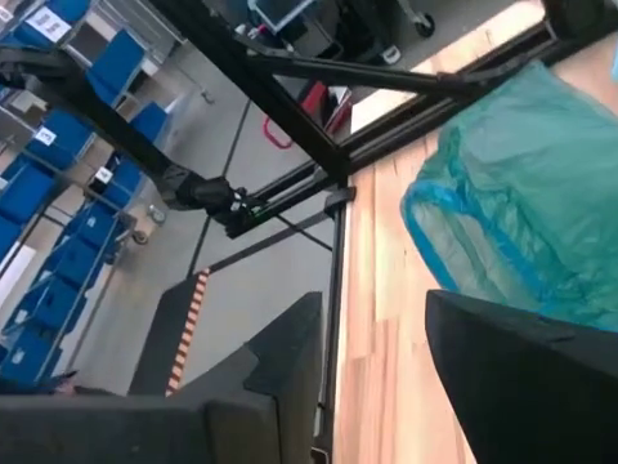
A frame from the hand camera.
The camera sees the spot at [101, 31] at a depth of 4.03 meters.
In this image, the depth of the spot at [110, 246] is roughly 3.46 meters.
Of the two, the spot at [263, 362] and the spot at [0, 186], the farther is the spot at [0, 186].
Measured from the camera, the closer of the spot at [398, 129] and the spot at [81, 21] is the spot at [398, 129].
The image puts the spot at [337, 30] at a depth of 2.51 meters.
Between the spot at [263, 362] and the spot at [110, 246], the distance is 3.75 meters.
